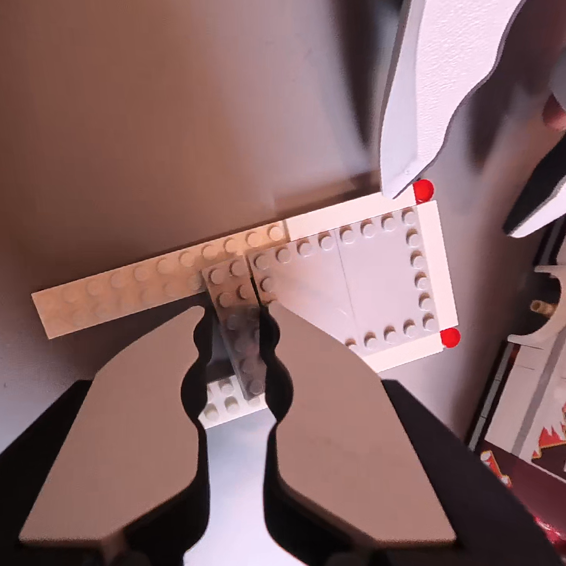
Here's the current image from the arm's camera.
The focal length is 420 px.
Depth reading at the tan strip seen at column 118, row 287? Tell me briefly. Around 5.3 in.
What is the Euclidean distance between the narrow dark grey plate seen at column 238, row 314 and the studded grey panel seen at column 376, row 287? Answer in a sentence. My estimate is 2.0 in.
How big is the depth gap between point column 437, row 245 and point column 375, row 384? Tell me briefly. Roughly 2.8 in.
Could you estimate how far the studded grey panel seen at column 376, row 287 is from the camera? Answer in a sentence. It's about 6.2 in away.
